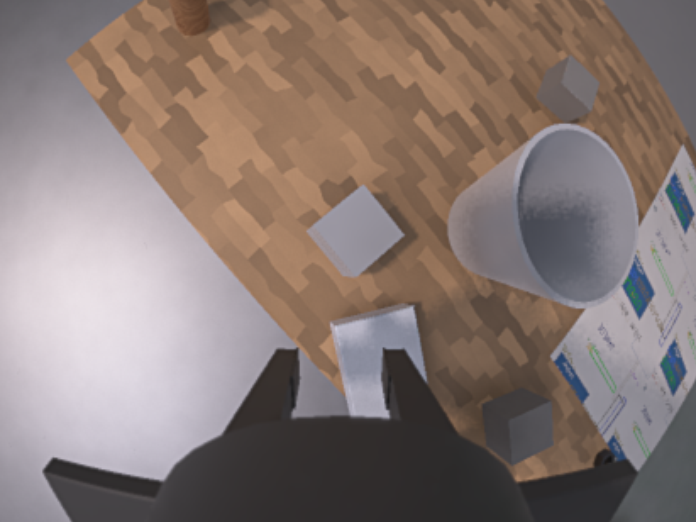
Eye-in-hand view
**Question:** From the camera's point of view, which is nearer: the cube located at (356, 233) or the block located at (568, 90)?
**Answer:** cube

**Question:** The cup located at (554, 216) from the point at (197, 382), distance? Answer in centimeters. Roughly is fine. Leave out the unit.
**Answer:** 25

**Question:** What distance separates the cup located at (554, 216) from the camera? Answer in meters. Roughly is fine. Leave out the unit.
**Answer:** 0.24

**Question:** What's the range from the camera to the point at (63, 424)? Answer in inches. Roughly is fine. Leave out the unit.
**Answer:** 8

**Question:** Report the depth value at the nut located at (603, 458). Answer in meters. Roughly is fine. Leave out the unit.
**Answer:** 0.28

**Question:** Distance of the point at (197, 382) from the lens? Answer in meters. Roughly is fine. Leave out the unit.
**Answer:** 0.23

